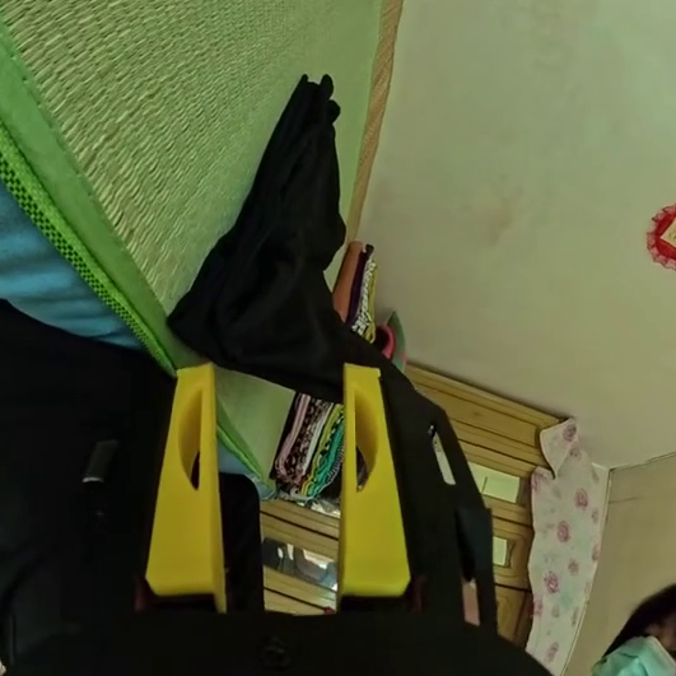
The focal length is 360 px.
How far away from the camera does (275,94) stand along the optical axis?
277mm

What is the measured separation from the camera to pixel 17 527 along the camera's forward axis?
115 millimetres

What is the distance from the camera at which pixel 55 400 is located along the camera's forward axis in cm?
15.1

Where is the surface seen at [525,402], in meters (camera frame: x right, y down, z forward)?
(1.409, 0.443, 2.479)

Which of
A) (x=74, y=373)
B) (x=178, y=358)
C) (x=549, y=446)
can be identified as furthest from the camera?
(x=549, y=446)

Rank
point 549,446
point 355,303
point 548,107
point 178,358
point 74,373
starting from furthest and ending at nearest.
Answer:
1. point 549,446
2. point 355,303
3. point 548,107
4. point 178,358
5. point 74,373

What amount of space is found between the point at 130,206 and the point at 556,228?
1545 mm

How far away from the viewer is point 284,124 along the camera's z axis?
0.300 metres

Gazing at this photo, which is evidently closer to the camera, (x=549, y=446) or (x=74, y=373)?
(x=74, y=373)

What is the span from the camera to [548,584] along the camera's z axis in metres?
1.757

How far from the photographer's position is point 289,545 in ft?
6.162

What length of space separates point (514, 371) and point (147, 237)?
239.9 centimetres

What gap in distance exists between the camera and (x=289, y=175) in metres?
0.310

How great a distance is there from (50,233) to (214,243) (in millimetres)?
147

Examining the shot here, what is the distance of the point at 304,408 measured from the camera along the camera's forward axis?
1244 mm

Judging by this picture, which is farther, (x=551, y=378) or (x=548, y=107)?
(x=551, y=378)

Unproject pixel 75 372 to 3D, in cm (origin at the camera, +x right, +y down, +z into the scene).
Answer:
(-14.6, 1.6, 16.5)

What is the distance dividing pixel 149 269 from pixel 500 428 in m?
2.571

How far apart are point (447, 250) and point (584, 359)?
111.2cm

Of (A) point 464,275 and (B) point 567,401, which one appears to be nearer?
(A) point 464,275

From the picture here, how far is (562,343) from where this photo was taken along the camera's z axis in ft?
5.965

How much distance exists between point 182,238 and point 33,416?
132mm

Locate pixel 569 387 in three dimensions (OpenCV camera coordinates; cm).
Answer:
(155.0, 28.2, 212.3)
